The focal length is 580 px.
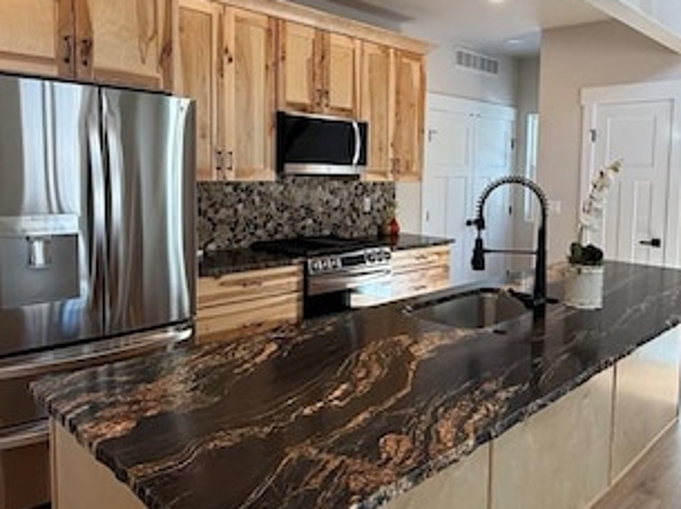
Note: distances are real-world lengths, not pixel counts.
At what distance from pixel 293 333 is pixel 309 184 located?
8.58ft

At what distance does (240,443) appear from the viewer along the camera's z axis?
46.4 inches

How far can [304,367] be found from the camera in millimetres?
1621

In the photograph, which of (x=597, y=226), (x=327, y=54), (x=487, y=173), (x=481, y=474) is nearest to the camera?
(x=481, y=474)

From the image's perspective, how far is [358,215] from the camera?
4.80 metres

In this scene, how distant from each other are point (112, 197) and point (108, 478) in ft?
5.07

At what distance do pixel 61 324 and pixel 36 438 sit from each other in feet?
1.51

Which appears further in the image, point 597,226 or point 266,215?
point 266,215

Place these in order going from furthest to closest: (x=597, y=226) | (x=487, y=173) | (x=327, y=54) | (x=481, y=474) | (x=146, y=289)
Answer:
(x=487, y=173)
(x=327, y=54)
(x=146, y=289)
(x=597, y=226)
(x=481, y=474)

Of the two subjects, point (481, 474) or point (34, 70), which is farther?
point (34, 70)

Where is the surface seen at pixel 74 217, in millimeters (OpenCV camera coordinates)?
(-1047, -160, 2447)

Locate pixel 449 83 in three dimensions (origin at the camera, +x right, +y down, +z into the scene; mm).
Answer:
(1108, -1708, 5603)

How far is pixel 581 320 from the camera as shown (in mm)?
2079

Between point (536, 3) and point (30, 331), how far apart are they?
12.1 feet

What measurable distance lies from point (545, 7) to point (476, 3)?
517 mm

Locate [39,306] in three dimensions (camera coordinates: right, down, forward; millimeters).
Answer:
(-1168, 193, 2443)

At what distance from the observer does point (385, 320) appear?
2114 millimetres

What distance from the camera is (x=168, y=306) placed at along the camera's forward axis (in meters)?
2.79

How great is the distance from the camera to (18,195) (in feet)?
7.63

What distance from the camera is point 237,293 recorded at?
328 centimetres

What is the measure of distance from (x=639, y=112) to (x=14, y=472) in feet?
14.7

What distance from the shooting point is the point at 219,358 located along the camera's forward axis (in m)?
1.69

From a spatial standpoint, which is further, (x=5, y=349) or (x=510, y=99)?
(x=510, y=99)
